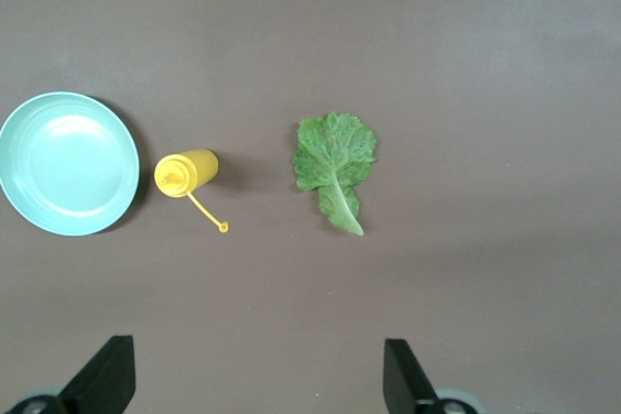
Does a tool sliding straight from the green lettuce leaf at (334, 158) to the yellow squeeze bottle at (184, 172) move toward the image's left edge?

yes

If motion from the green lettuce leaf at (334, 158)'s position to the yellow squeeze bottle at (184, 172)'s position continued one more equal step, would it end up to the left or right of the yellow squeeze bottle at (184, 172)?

left

